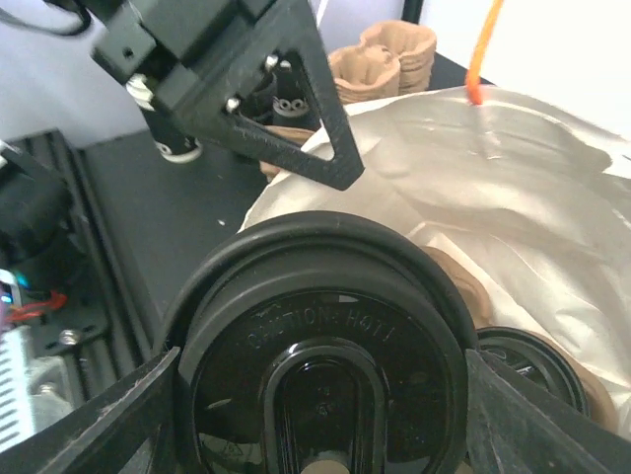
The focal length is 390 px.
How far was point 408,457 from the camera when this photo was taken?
0.094m

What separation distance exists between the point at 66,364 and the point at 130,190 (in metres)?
0.250

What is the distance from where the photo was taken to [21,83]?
552 mm

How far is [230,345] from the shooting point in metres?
0.086

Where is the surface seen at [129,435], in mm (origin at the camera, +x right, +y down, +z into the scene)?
(-32, 35, 68)

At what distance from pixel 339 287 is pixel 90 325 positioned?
384mm

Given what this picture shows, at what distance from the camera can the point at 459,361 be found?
8.9 centimetres

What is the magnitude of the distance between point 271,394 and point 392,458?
36mm

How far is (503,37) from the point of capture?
2.261 ft

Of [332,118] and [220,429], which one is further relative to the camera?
[332,118]

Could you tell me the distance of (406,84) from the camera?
1.903 feet

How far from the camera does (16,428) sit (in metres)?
0.327

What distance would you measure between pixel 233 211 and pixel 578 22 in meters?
0.593

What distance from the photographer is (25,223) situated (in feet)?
1.058

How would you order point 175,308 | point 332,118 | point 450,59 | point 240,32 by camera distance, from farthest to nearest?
point 450,59, point 332,118, point 240,32, point 175,308

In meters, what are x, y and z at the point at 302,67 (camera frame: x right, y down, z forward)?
(-0.004, -0.066, 0.148)

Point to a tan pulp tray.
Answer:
[461,281]

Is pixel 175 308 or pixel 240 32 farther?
pixel 240 32
